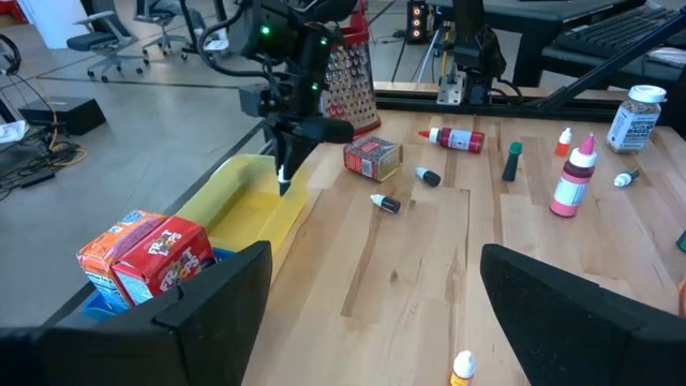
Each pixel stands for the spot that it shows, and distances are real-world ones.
Kindly provide the distance between point (x=624, y=240) and point (x=563, y=52). Tell me briefly.
Answer:
Just about 45.1 cm.
How far is point (x=624, y=240) from me, looking through this camera? Tell me briefly.
Answer:
38.8 cm, roughly.
How much distance separates the camera from point (x=398, y=194)? Answer in a sentence.
Answer:
It's roughly 47.8 cm from the lens.
Along the viewing direction, how far away is point (x=579, y=310)? Tell me briefly.
Answer:
Depth: 6.8 cm.
how far between point (x=398, y=194) and point (x=635, y=74)
Tell me briefly.
Answer:
48.5 cm
How distant is point (x=8, y=183) from point (x=94, y=130)? Tell me briefly.
Answer:
Estimated: 60.9 cm.
